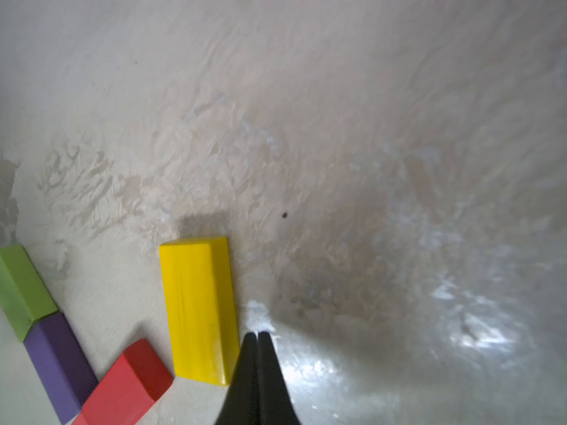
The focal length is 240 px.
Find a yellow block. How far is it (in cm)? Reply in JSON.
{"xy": [196, 270], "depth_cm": 10.6}
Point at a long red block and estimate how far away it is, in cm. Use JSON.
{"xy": [137, 380], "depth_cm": 12.6}
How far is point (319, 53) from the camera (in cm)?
9.0
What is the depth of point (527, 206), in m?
0.072
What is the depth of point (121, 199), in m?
0.138
